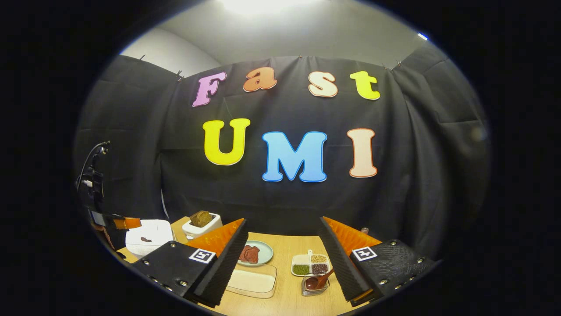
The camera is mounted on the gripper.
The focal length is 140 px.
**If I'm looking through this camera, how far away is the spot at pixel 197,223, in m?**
Close to 0.492 metres.

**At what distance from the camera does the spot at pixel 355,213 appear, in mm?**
Roughly 712 millimetres from the viewpoint.

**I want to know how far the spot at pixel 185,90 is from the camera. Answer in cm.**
That's 69.4 centimetres.

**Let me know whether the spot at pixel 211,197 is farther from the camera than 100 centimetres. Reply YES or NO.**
NO

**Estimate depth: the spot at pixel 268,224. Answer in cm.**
The spot at pixel 268,224 sits about 77.1 centimetres away.

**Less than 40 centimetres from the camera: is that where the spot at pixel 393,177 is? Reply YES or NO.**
NO

